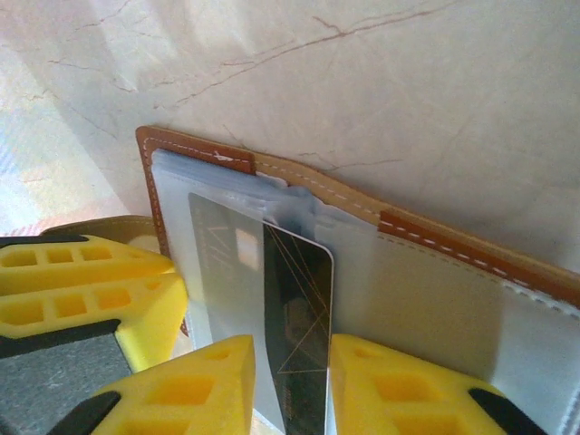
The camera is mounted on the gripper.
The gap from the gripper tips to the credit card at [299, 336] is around 10 mm.
